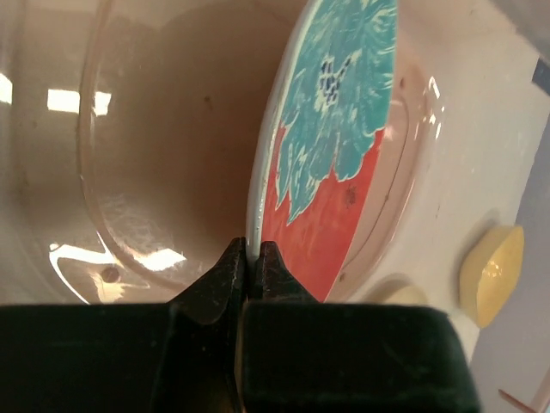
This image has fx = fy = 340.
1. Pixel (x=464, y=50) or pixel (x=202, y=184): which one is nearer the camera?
pixel (x=202, y=184)
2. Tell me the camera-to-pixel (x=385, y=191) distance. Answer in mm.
~325 millimetres
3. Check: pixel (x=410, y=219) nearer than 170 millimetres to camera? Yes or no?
no
